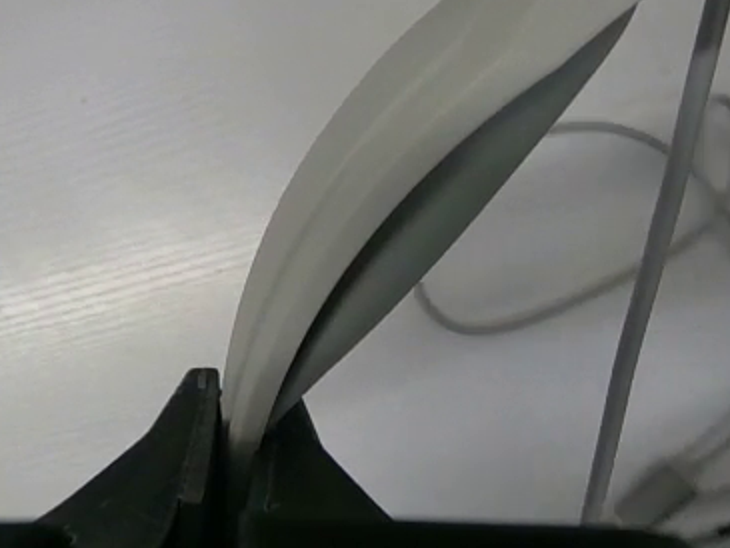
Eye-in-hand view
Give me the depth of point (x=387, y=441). Seen from the camera, point (x=387, y=441) lies at a depth of 37 cm.
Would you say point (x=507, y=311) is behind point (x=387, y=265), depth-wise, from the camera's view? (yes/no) Yes.
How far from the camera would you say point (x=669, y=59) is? The camera sees point (x=669, y=59) at a depth of 39 cm.
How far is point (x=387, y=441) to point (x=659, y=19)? Measured point to point, point (x=387, y=441) and point (x=659, y=19) are 23 cm apart.
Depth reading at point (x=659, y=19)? The camera is separated from point (x=659, y=19) by 39 cm.
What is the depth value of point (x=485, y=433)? In camera coordinates, point (x=485, y=433) has a depth of 38 cm.
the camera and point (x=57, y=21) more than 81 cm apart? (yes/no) No.
